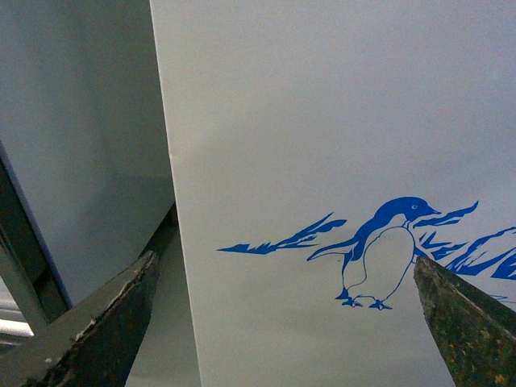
Tell me how far the end effector's fingertips are from the dark post at (20, 234). [centimetres]
=> 43 cm
Compared with the jaws, is the penguin decal at (384, 250) on the left or the right?
=> right
From the tips of the fingers, how far forward along the approach axis is the penguin decal at (384, 250) in centimetres?
=> 14 cm
